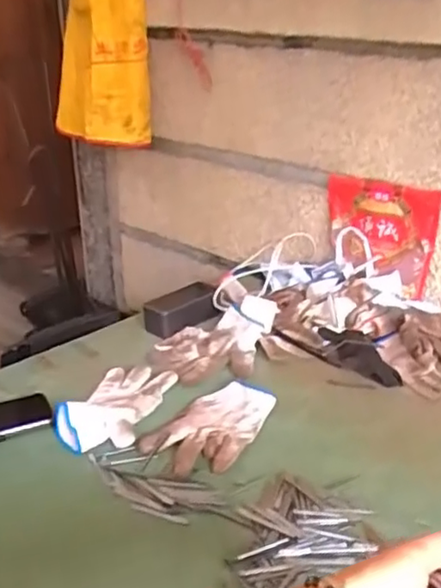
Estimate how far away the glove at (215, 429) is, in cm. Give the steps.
Opposite edges: (171, 470), (276, 398)
Physical span ≈ 15.7 cm
Span in the image = sqrt((276 - 171)^2 + (470 - 398)^2) = 127 px
Focal length ≈ 620 px
Depth = focal length * physical span / span in the image = 620 * 15.7 / 127 = 76.6 cm
